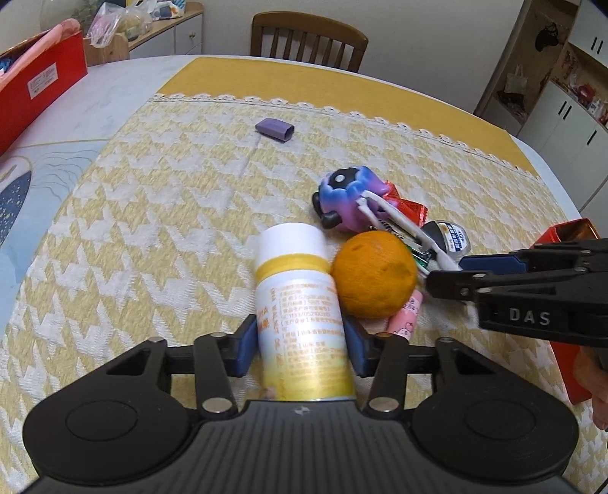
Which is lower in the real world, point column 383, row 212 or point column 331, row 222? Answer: Point column 331, row 222
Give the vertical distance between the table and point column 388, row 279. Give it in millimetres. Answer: 46 millimeters
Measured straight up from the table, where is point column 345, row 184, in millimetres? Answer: 41 millimeters
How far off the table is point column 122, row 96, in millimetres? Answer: 0 millimeters
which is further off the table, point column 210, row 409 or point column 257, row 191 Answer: Point column 210, row 409
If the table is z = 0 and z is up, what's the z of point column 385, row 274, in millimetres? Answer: 47 millimeters
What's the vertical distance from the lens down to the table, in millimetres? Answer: 167 millimeters
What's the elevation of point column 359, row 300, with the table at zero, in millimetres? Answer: 33 millimeters
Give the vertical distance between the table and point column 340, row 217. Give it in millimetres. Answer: 25 millimeters
